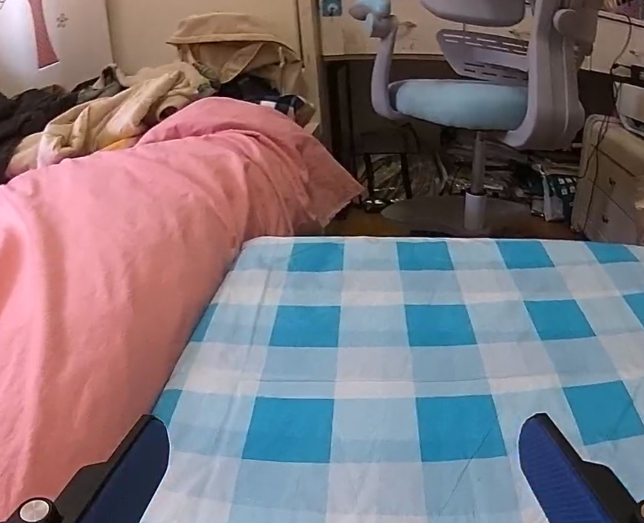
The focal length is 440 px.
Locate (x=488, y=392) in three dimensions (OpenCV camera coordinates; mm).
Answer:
(119, 92, 287)

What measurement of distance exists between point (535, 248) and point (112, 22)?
137.5 cm

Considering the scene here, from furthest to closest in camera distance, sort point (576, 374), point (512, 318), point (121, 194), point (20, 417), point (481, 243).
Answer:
point (121, 194) → point (481, 243) → point (512, 318) → point (576, 374) → point (20, 417)

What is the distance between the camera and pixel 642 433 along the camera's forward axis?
227 mm

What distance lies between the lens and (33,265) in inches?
15.16

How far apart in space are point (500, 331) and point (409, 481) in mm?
164

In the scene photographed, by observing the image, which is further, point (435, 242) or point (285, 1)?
point (285, 1)

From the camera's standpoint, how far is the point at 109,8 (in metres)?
1.121

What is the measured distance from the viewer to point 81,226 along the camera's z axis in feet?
1.503

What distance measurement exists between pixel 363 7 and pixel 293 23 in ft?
1.396

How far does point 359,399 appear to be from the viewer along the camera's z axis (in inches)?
11.56

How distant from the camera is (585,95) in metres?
1.219

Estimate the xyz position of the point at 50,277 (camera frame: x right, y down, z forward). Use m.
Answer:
(-0.258, 0.010, 0.359)

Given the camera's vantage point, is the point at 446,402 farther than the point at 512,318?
No

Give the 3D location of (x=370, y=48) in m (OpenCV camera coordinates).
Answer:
(0.132, -0.619, 1.159)

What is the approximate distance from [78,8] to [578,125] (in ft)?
4.784

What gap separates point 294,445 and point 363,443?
4.5 centimetres

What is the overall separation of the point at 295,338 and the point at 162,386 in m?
0.114

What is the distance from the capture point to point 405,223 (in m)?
1.076

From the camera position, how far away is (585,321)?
13.36 inches

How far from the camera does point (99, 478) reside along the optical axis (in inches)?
3.02

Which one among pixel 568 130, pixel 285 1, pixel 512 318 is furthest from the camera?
pixel 285 1

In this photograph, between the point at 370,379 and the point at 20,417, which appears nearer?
the point at 20,417
